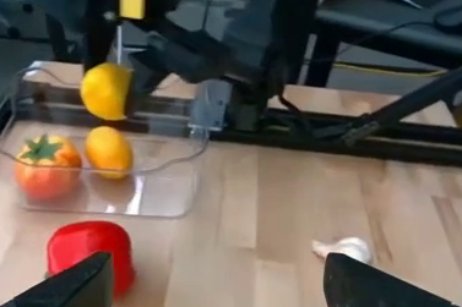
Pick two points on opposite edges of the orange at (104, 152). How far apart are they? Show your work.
Physical size ~ 5.7 cm
Edge pixels: (86, 152), (131, 152)
Apparent size = 131 - 86 = 45 px
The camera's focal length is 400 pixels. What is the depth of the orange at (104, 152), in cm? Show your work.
Distance from the camera = focal length * physical size / apparent size = 400 * 5.7 / 45 = 50.7 cm
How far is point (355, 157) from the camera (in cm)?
57.7
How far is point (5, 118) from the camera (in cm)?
59.4
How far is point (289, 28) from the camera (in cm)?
50.6
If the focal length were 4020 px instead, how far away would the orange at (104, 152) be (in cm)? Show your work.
Distance from the camera = focal length * physical size / apparent size = 4020 * 5.7 / 45 = 509.2 cm
